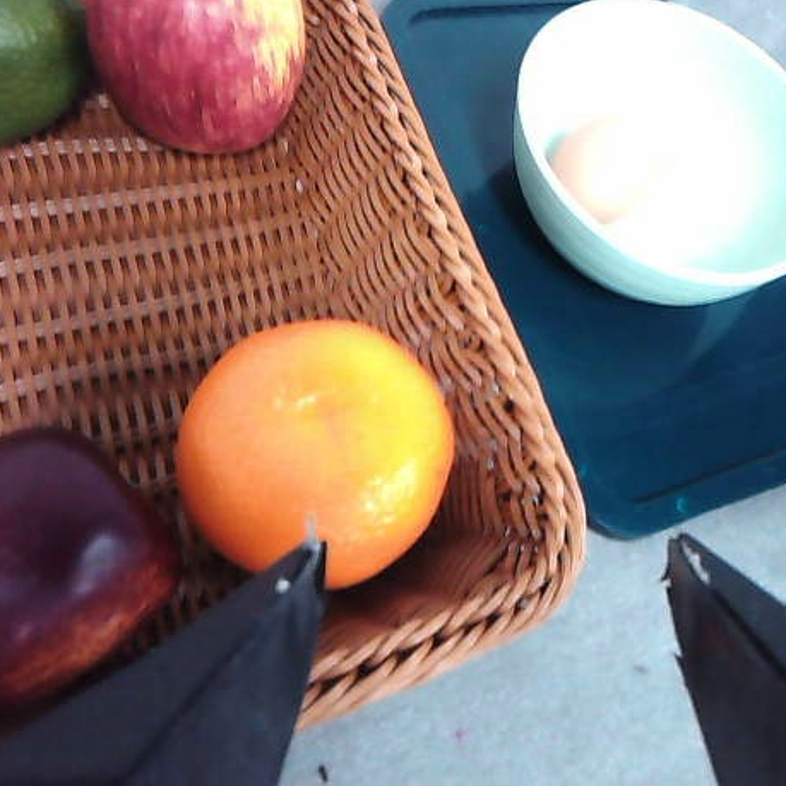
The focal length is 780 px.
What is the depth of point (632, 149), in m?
0.365
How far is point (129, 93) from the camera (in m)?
0.258
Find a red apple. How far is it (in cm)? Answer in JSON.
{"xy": [196, 41], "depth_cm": 24.2}
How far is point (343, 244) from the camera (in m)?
0.286
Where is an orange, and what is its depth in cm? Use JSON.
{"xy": [317, 422], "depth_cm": 20.6}
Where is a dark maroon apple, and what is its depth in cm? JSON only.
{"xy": [55, 559], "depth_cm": 17.8}
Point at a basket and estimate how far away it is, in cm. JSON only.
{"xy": [108, 259], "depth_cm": 26.9}
